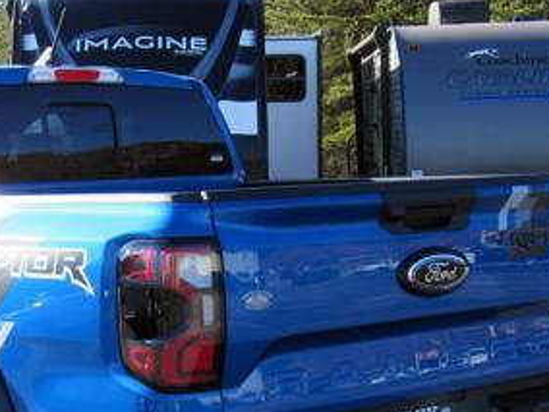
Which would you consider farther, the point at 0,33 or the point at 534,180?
the point at 0,33

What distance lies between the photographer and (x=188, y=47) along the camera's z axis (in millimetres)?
10879

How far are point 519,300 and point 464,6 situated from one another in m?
10.8

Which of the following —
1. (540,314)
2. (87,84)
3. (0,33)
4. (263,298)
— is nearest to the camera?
(263,298)

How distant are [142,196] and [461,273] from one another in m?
1.06

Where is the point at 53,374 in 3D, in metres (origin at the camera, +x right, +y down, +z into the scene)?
(-0.61, 0.47, 3.10)

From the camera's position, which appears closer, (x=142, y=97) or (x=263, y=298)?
(x=263, y=298)

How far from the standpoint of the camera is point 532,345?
3771 mm

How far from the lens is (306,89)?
44.7 ft

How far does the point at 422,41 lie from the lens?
12536mm

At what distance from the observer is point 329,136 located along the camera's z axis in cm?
2930

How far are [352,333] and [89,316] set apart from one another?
30.4 inches

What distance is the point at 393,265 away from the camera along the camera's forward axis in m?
3.37

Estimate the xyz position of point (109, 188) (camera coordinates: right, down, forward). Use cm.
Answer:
(-65, -7, 444)

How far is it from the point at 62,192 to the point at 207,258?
1560mm

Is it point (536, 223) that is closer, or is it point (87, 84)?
point (536, 223)

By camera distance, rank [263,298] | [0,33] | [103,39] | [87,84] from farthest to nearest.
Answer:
1. [0,33]
2. [103,39]
3. [87,84]
4. [263,298]

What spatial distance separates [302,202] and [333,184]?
1.08ft

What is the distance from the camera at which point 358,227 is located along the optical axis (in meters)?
3.30

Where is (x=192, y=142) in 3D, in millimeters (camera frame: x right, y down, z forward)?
(-367, -285, 5106)

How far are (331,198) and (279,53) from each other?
10.5 meters

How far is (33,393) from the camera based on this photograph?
10.4 feet

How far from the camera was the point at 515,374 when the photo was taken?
3.71m
